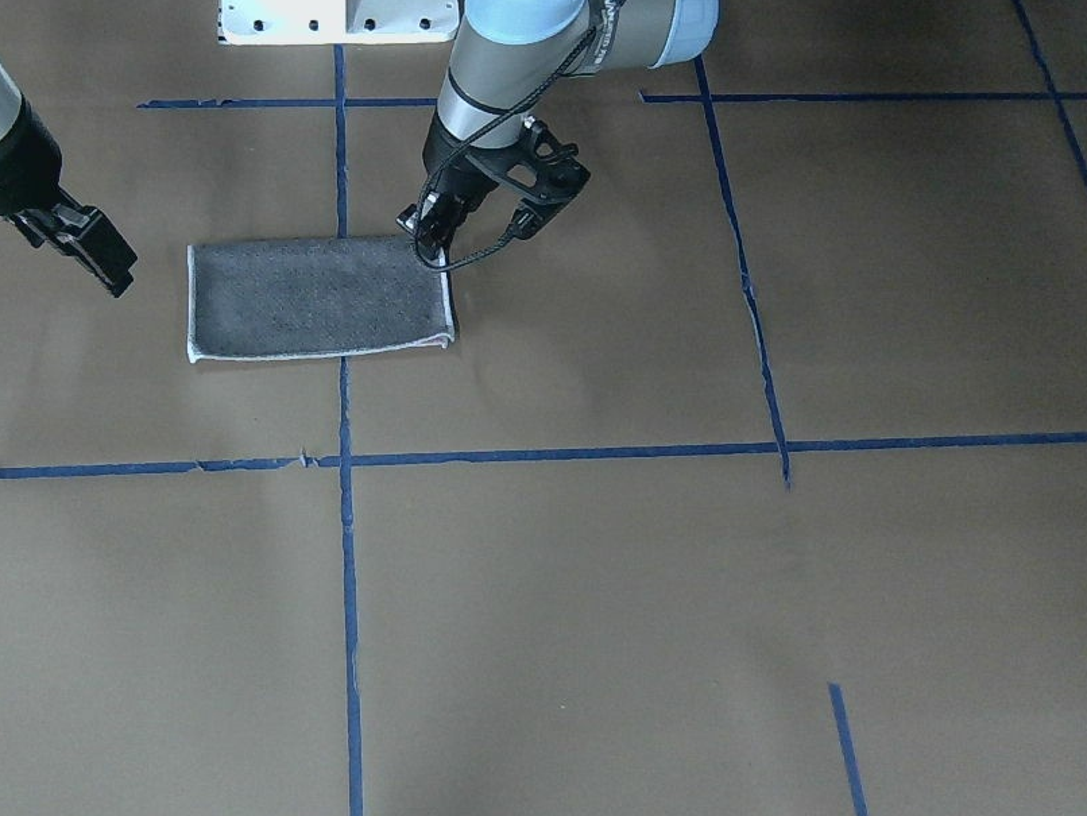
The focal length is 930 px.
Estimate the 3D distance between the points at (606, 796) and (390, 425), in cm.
34.9
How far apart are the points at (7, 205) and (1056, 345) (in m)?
0.957
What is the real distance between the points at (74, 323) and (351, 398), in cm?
27.2
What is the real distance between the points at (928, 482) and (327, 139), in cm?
66.6
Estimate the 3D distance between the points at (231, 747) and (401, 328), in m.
0.388
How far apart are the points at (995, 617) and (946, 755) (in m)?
0.133
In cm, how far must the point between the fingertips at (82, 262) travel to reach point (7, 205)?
13.1
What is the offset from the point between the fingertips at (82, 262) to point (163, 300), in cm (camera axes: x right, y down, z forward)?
2.8, 2.3, 14.1
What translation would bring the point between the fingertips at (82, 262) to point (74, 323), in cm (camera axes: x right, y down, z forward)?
-5.3, 4.5, 13.0
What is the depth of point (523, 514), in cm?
82.0
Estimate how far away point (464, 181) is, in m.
0.771
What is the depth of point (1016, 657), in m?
0.787
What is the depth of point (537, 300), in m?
0.912
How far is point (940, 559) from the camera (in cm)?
81.7
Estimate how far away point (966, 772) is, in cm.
75.0
